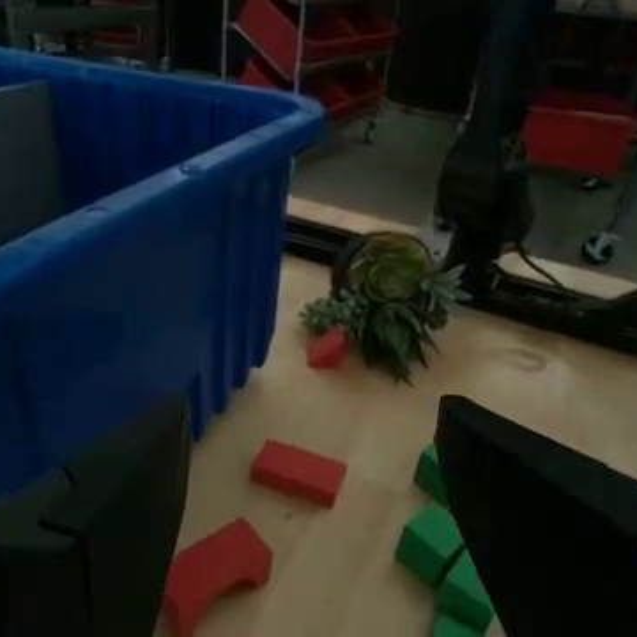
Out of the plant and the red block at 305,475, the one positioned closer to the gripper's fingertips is the red block.
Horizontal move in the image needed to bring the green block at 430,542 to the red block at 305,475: left.
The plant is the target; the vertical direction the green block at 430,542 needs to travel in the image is up.
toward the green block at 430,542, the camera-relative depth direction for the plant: closer
